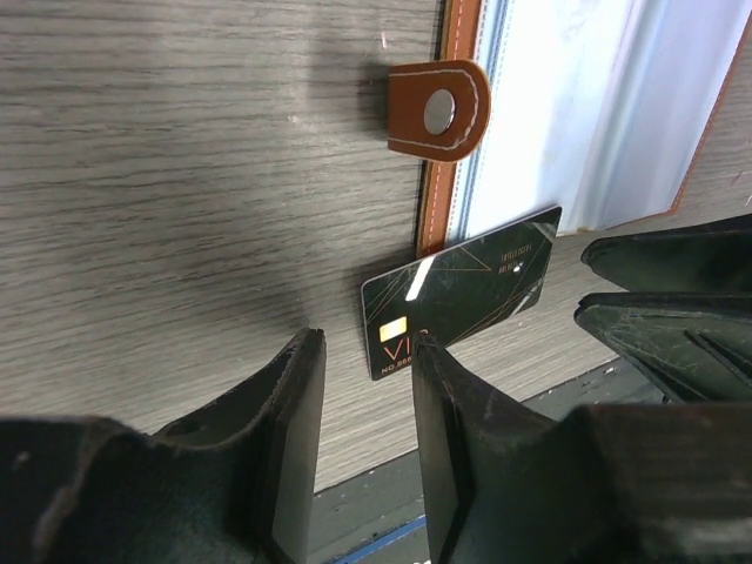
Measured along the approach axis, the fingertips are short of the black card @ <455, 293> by 2.6 cm.
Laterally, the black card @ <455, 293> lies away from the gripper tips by 3.3 cm to the right.
